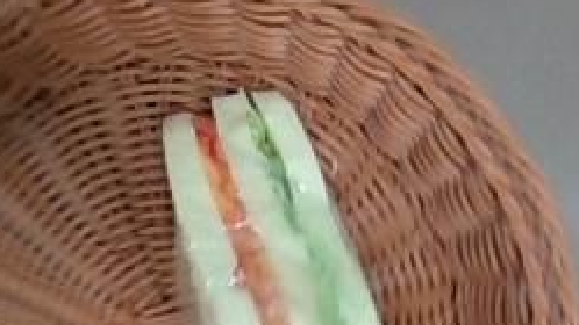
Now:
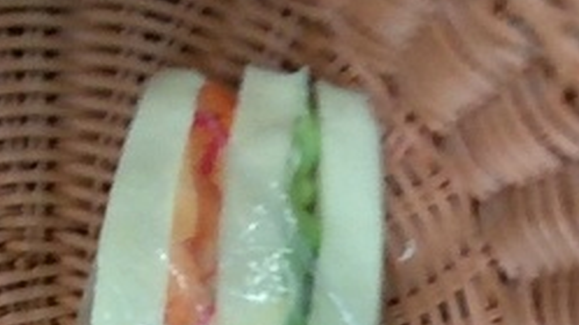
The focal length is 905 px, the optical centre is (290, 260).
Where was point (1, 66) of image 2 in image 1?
[75, 152]
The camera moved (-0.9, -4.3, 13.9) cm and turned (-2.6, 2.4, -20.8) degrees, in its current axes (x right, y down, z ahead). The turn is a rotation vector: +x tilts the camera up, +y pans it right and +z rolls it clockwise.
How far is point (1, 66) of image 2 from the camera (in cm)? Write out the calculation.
Match in image 1: (75, 152)
Lens distortion: small
With the camera's turn undone = (75, 152) rotated by (2.6, -2.4, 20.8) degrees = (94, 32)
Disparity in x = 94 - 1 = 93 px
Pixels from centre = 94 - 290 = -196 px
Depth = (focal length · move right - pixels from centre · move ahead) / disparity = (905 · (-0.9) - (-196) · 13.9) / 93 = (-814.5 - (-2724.4)) / 93 = 1909.9 / 93 = 20.5 cm
